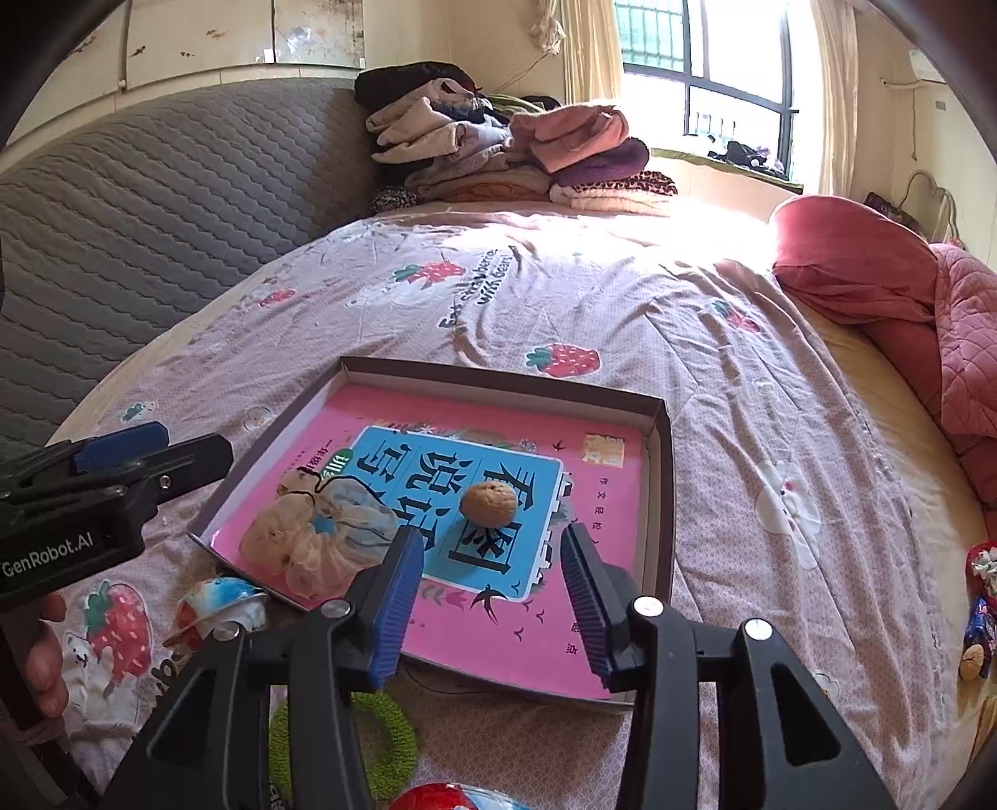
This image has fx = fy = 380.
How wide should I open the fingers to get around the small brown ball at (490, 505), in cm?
about 3.5 cm
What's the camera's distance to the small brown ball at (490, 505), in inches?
about 8.8 in
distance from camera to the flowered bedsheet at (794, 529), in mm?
about 210 mm
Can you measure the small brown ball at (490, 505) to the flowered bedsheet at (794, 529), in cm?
about 22.4 cm
